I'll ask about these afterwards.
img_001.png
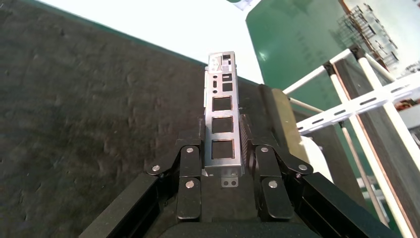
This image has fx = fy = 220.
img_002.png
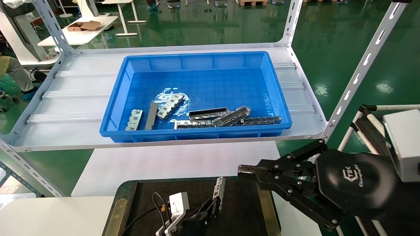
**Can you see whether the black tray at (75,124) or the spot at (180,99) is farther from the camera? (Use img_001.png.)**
The spot at (180,99) is deeper.

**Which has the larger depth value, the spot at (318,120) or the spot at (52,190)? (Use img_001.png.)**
The spot at (318,120), it's more distant.

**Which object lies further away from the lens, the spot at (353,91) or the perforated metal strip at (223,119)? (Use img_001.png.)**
The spot at (353,91) is deeper.

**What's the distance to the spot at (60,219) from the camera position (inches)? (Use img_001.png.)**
Approximately 5.8 inches.

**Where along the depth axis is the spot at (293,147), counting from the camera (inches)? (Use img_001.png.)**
Its depth is about 13.8 inches.

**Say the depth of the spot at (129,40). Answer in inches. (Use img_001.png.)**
Estimated at 10.3 inches.

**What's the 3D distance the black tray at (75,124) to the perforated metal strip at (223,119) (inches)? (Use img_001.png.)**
They're about 4.9 inches apart.

